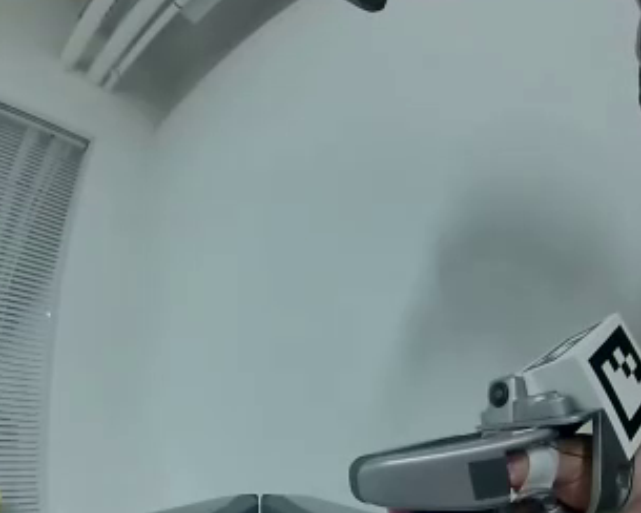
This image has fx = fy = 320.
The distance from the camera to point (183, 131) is 135 cm.
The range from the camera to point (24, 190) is 95 cm.
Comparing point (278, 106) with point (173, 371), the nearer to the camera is point (173, 371).
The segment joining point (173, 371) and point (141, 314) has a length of 33 cm.
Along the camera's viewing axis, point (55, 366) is 81 cm out.
